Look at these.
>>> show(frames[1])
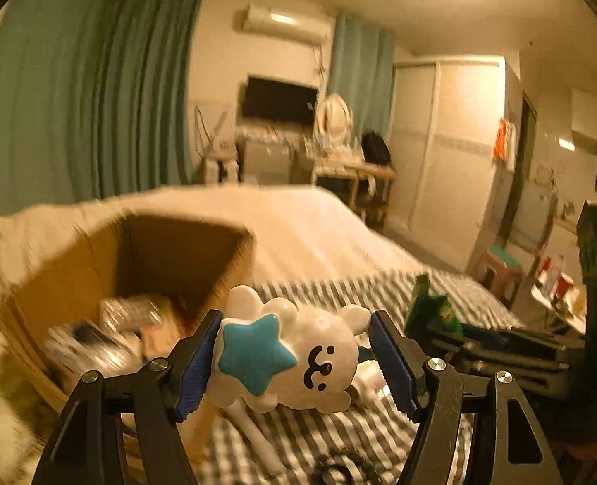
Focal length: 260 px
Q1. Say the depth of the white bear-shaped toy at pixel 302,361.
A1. Estimated at 9 centimetres.

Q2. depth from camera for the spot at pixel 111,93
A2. Depth: 155 centimetres.

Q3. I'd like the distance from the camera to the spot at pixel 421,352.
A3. The depth is 8 centimetres.

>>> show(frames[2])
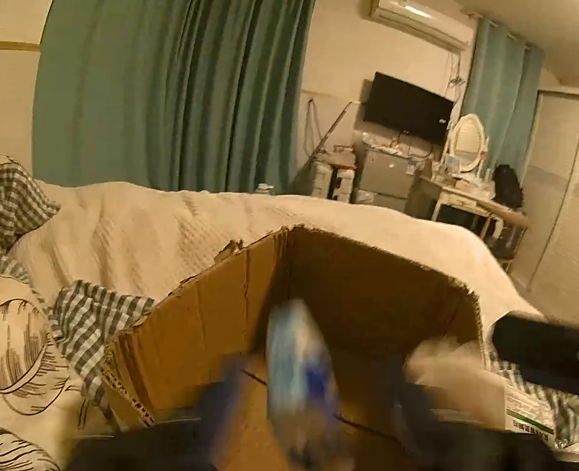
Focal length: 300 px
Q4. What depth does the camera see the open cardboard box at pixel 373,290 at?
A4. The camera is 32 centimetres from the open cardboard box at pixel 373,290.

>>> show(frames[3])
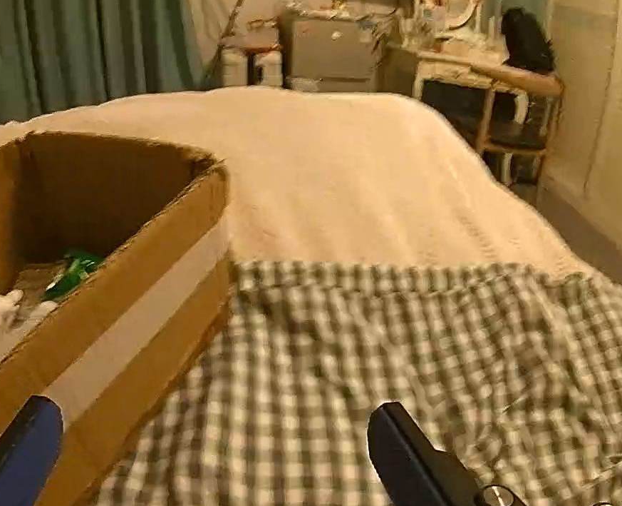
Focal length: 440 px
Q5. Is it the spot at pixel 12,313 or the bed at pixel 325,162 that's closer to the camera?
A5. It looks like the spot at pixel 12,313 is nearer.

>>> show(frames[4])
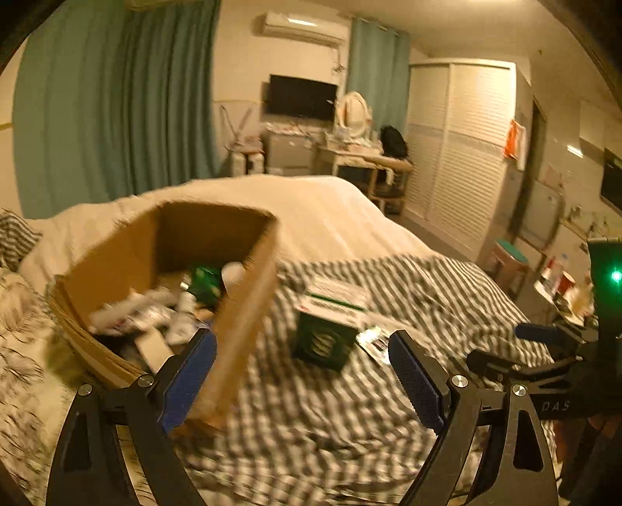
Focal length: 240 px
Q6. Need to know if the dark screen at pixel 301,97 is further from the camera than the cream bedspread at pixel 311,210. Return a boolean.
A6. true

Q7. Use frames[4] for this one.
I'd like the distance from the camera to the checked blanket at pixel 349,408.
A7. It's 25 centimetres away.

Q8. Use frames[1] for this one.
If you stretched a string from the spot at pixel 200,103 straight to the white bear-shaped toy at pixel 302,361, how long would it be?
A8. roughly 248 centimetres

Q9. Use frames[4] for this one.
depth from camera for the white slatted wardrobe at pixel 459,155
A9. Roughly 185 centimetres.

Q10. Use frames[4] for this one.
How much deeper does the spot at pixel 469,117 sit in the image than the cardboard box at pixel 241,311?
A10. It's 135 centimetres deeper.

